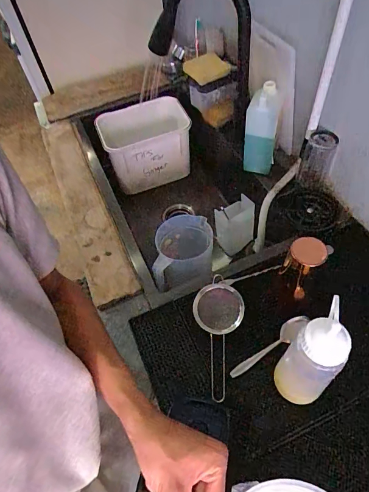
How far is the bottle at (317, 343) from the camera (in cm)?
50.6
